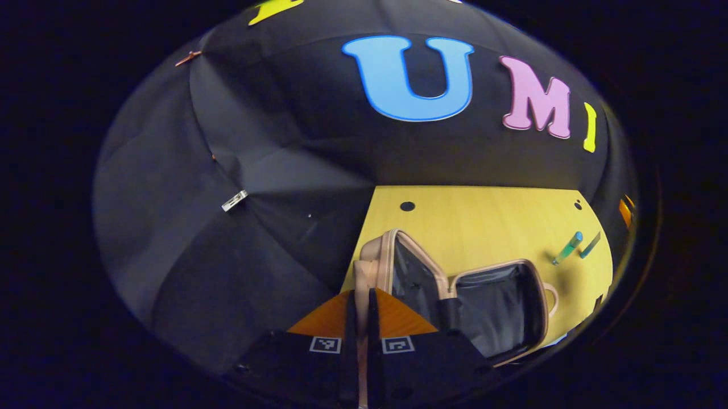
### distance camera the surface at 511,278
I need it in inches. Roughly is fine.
12 in

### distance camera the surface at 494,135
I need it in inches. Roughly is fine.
17 in

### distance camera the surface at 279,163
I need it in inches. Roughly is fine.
20 in

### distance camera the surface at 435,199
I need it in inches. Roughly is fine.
23 in

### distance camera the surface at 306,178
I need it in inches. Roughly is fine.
23 in

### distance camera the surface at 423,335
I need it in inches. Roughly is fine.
3 in

